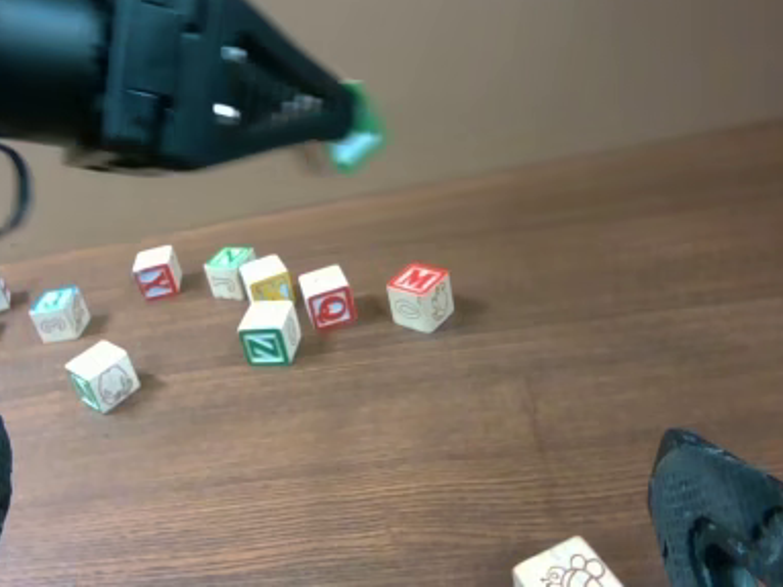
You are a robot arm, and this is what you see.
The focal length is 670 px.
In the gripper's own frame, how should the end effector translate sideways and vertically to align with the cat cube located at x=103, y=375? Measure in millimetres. 146 millimetres to the left, 194 millimetres down
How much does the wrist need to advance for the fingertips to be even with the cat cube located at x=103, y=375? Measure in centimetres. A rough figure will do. 27 centimetres
